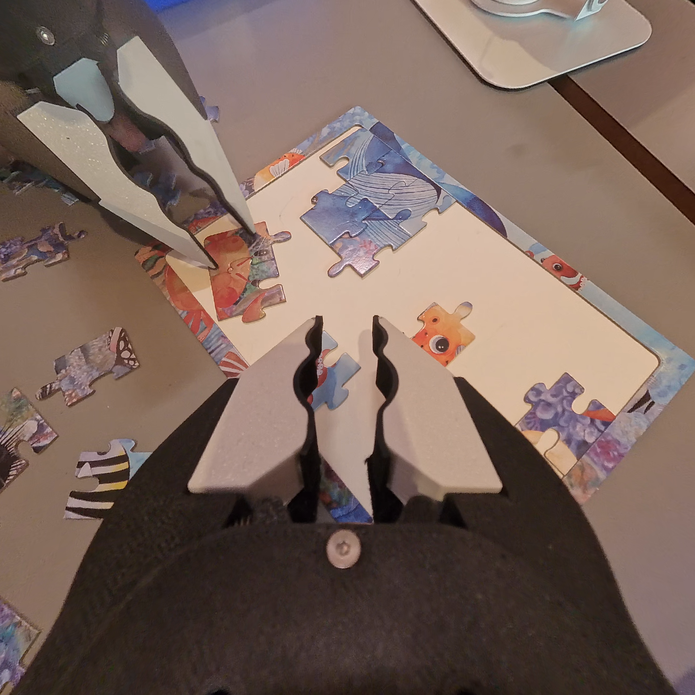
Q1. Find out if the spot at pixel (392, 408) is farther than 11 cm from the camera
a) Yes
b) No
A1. b

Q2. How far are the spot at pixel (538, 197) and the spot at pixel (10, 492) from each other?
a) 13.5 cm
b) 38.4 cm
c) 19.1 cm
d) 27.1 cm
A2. b

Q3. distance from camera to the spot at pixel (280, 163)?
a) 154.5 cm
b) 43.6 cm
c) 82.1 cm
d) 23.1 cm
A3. d

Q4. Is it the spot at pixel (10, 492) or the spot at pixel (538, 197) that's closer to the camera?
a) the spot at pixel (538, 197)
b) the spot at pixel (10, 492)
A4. b

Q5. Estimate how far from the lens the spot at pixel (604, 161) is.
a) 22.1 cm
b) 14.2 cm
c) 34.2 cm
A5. a

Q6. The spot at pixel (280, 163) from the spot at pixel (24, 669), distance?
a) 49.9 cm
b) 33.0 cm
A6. b

